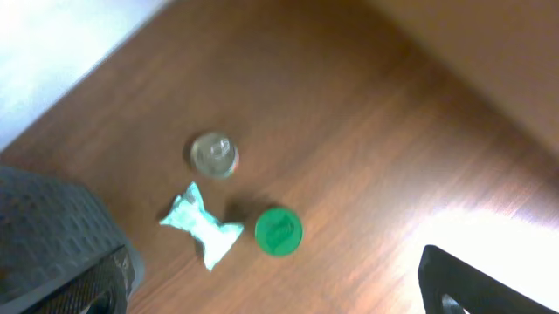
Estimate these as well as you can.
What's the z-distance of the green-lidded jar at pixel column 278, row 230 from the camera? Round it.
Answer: 0.39 m.
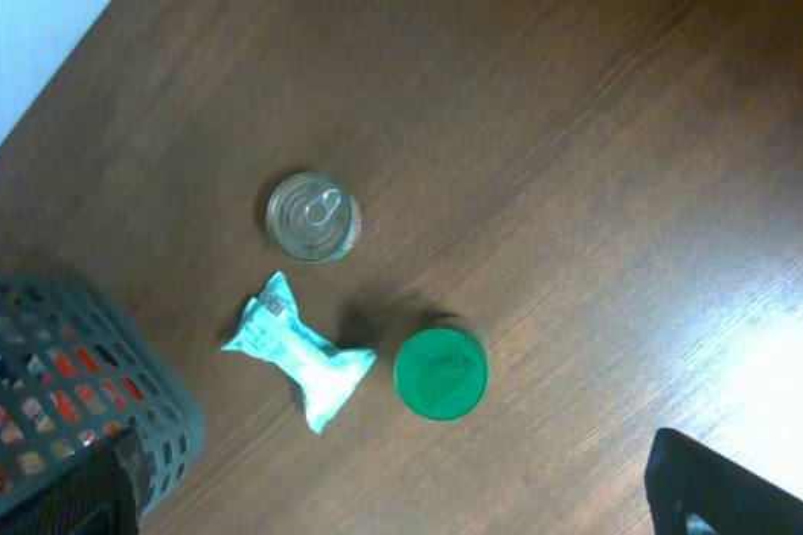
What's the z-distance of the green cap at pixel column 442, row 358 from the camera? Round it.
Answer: 0.35 m.
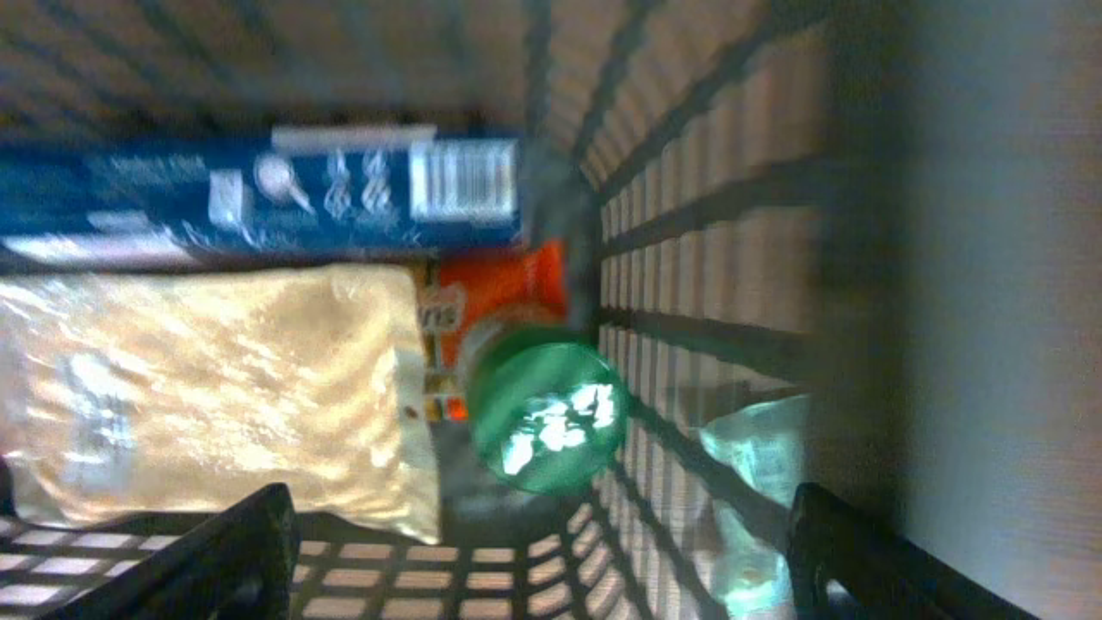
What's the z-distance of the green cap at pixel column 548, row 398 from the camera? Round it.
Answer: 0.21 m.
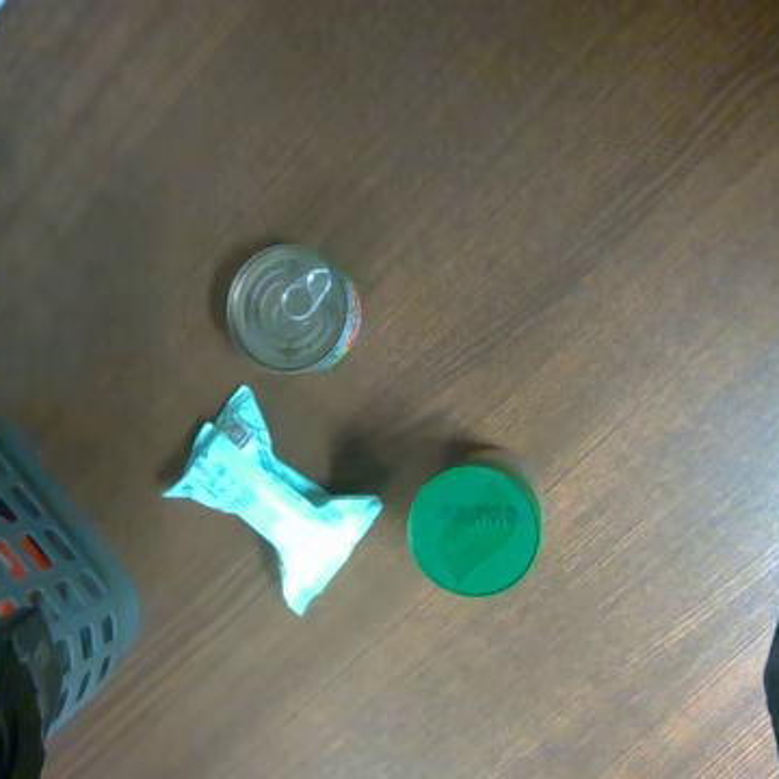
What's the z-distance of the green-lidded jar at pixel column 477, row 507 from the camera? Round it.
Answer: 0.35 m.
